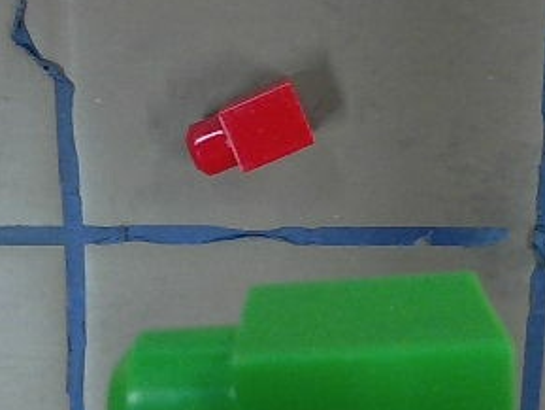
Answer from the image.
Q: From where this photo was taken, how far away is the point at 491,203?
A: About 44.3 centimetres.
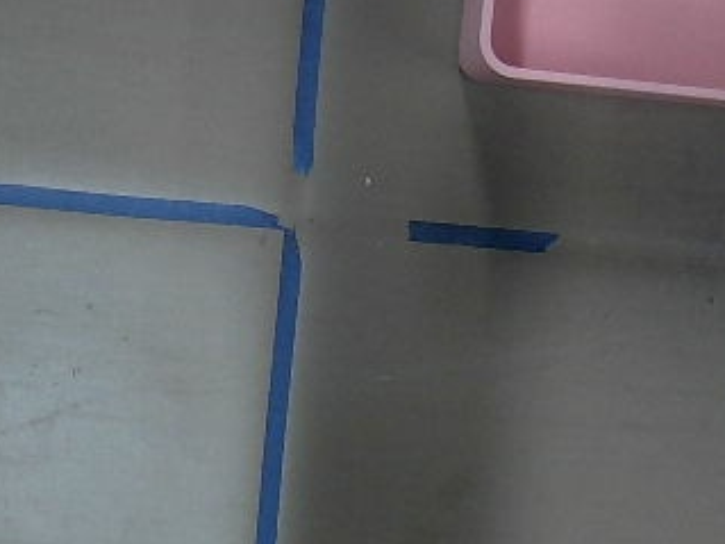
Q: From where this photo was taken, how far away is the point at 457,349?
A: About 52.5 centimetres.
